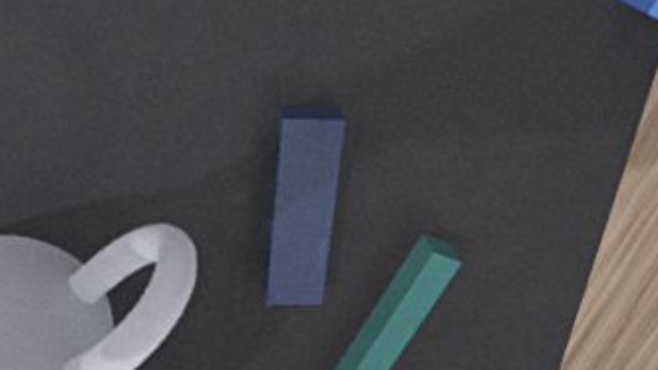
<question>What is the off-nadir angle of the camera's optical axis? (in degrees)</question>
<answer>31</answer>
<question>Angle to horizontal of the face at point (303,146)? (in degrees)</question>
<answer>0</answer>
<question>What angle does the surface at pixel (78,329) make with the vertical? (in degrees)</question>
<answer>5</answer>
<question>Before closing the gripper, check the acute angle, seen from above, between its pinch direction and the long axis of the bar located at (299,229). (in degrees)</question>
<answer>86</answer>
